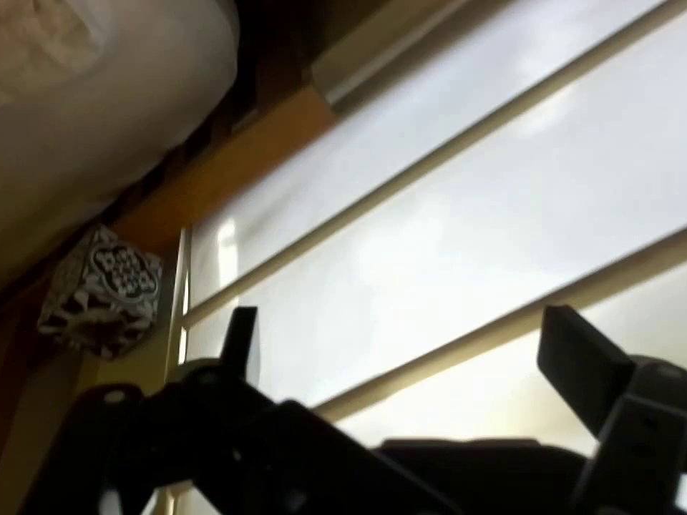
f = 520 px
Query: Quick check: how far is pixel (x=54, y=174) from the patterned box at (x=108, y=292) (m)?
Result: 0.24 metres
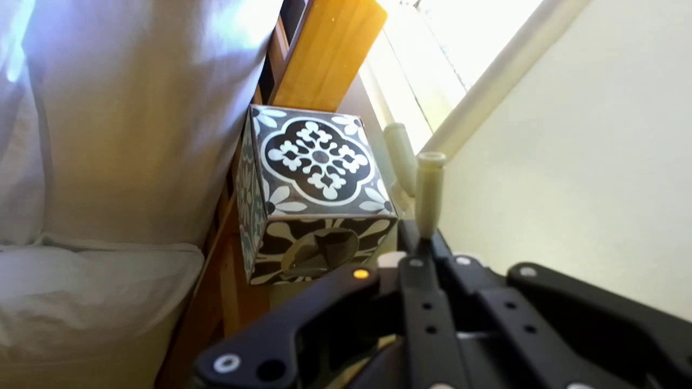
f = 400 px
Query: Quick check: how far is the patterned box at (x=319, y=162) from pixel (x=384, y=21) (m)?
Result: 0.13 metres
